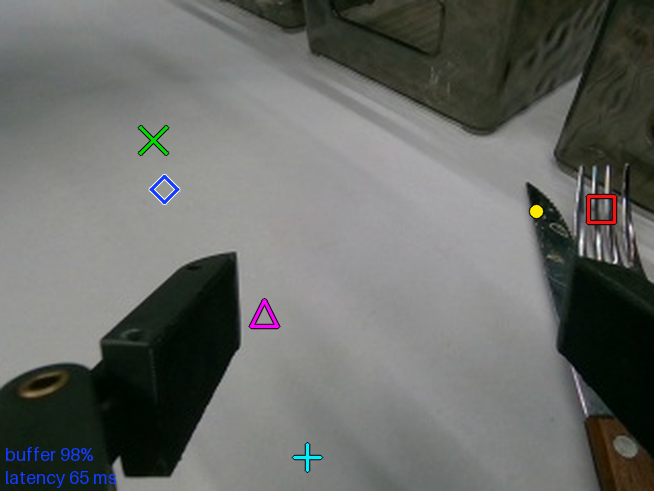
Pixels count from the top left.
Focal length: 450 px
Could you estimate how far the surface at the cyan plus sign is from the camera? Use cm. 13.1 cm
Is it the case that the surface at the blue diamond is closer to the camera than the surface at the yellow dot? no
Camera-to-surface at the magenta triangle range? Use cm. 16.6 cm
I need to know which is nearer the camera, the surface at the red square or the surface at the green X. the surface at the red square
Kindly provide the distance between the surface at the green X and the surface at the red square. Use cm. 22.7 cm
